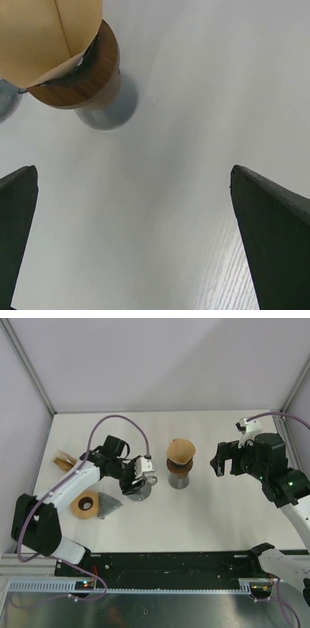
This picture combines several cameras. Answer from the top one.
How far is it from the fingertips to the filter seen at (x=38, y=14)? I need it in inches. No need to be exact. Approx. 8 in.
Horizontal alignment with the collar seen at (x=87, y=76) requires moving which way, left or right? Left.
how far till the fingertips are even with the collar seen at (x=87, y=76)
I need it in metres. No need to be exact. Approx. 0.15 m.
